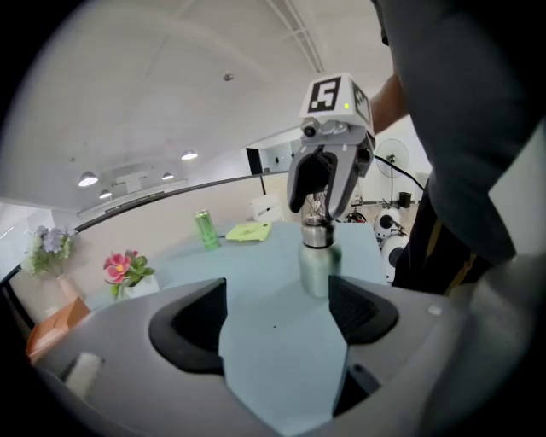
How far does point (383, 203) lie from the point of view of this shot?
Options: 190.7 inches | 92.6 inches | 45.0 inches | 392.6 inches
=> 92.6 inches
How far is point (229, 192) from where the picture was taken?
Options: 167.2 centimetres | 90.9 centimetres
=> 90.9 centimetres
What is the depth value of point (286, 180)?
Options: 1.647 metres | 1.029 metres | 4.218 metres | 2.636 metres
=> 1.647 metres
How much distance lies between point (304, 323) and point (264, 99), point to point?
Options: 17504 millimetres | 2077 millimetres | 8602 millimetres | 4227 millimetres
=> 4227 millimetres
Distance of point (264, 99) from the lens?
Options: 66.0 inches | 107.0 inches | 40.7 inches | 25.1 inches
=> 107.0 inches
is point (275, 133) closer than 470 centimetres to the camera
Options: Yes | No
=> Yes
